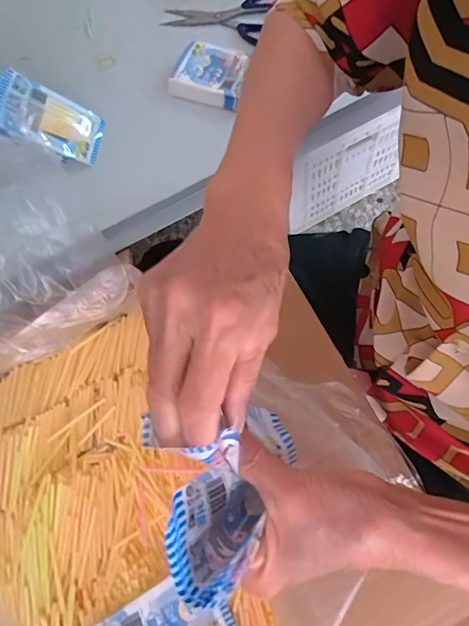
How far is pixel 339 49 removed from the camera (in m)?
0.287

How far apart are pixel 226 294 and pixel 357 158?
0.955 m

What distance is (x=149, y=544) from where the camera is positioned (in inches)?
15.44

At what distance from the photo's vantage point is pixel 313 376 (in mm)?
372

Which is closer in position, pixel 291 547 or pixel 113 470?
pixel 291 547

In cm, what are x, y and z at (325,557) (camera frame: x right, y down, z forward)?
(5.0, 13.0, 22.6)

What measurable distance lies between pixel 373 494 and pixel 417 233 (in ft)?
0.534

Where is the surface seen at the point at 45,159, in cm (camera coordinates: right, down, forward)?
(-20.9, -17.5, 48.9)

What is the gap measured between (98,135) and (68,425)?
0.328 metres

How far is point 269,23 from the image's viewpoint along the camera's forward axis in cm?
30.9

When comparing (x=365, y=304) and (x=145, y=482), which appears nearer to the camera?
(x=145, y=482)

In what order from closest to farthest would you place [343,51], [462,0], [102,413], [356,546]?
[462,0] → [356,546] → [343,51] → [102,413]

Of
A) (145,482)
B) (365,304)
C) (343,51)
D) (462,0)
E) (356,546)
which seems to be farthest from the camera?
(365,304)

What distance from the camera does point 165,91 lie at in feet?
1.671

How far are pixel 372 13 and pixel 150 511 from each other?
1.413ft

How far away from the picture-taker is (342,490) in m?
0.230

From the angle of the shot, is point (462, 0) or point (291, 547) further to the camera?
point (291, 547)

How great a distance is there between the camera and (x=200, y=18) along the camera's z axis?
0.562 metres

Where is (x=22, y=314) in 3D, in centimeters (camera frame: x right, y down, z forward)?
(-19.3, 0.0, 41.3)

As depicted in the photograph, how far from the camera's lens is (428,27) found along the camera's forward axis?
0.662 feet

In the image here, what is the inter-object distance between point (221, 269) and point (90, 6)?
152.6 centimetres

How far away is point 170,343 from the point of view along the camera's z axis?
7.72 inches

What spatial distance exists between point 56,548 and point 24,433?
106 millimetres
